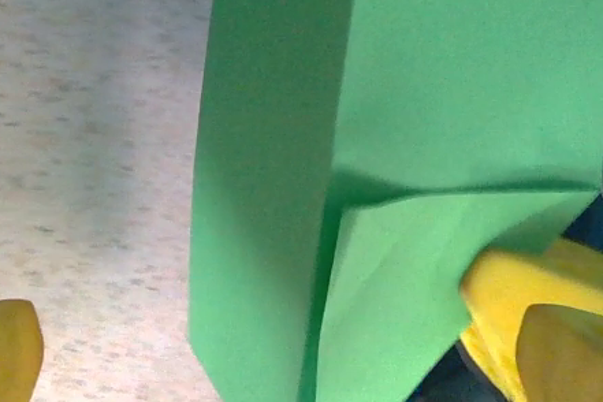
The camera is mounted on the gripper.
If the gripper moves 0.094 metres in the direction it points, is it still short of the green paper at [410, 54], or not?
No.
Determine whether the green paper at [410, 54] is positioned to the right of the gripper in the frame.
Yes.
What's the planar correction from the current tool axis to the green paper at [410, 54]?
Right by 0.031 metres, then up by 0.033 metres.
